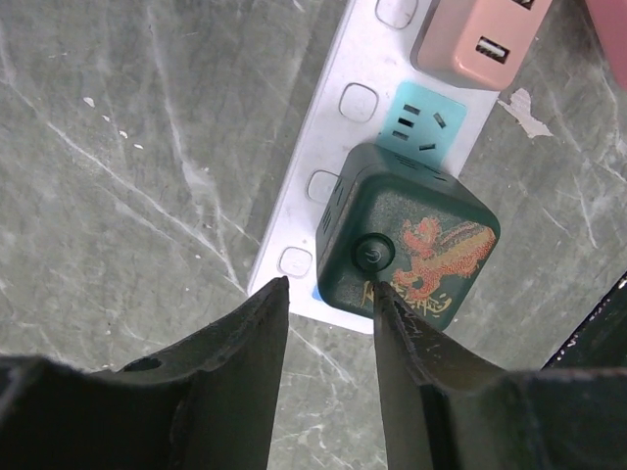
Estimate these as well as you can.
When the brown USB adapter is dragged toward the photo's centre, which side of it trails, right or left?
Right

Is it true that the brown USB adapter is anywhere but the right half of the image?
No

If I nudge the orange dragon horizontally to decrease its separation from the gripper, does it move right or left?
Left

